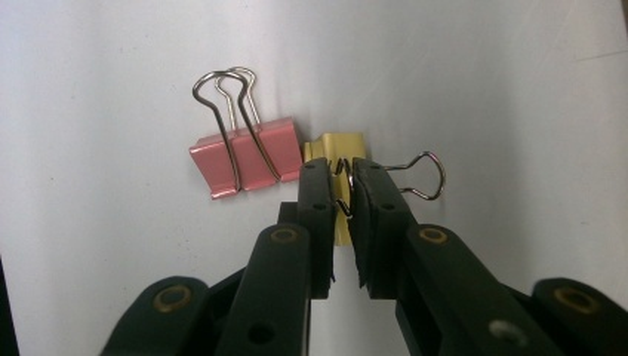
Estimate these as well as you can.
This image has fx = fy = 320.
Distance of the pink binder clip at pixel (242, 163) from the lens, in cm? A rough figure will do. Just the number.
13
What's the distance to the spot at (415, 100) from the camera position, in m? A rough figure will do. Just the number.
0.14
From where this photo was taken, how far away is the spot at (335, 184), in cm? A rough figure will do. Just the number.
11
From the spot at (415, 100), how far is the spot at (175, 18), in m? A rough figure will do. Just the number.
0.11
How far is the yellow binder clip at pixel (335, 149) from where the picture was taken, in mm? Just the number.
119
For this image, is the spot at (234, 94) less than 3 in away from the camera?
no
